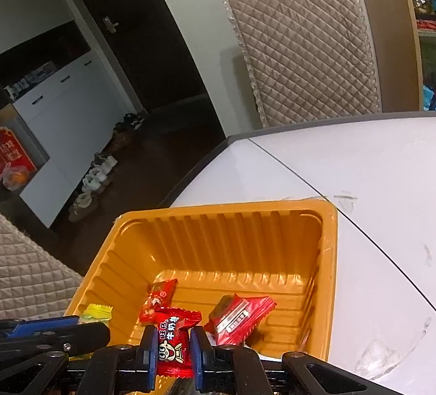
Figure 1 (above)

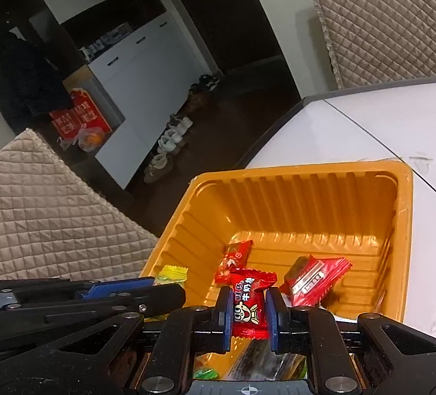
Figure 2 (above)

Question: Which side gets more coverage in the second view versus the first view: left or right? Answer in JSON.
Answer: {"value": "left"}

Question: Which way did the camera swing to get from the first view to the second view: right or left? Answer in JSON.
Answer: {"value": "left"}

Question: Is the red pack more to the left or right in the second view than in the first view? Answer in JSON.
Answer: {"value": "right"}

